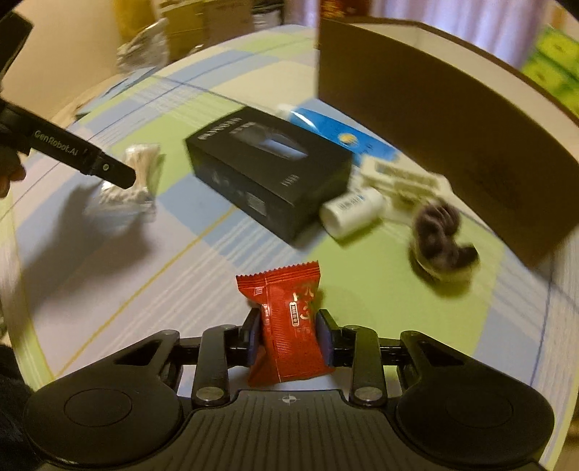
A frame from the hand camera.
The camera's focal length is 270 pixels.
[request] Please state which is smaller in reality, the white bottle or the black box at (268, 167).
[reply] The white bottle
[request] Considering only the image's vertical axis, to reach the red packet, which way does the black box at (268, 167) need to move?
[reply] Down
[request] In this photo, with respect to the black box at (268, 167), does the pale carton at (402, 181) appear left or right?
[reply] Right
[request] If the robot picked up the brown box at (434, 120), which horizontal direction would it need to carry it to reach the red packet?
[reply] Left
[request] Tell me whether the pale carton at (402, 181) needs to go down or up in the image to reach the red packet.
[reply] Down
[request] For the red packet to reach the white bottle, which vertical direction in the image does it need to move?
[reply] Up
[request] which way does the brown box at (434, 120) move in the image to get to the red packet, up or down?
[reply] Down
